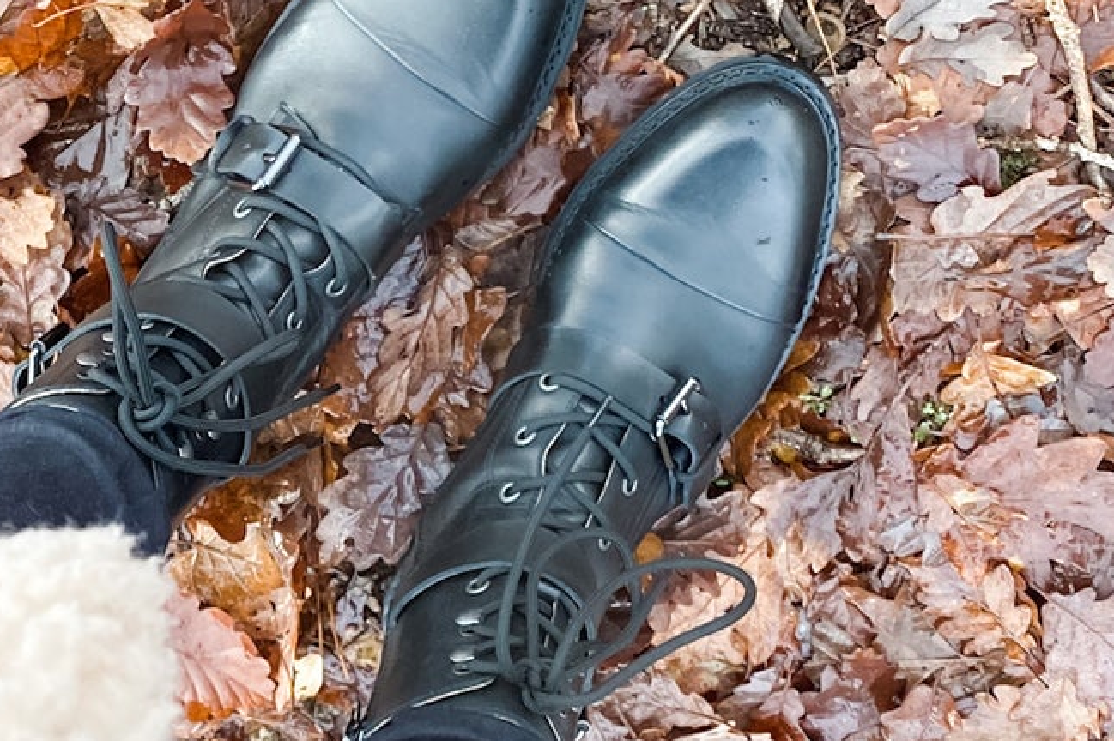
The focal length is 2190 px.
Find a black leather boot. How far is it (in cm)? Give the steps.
Location: (615, 412)
Opposite edges: (455, 734), (787, 67)
Size in the image = sqrt((787 - 455)**2 + (734 - 67)**2) = 745 px
Real size ~ 29.2 cm
Depth = focal length * real size / size in the image = 2190 * 29.2 / 745 = 85.8 cm
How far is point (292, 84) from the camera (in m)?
0.883
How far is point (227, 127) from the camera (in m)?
0.895
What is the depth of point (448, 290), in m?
0.929
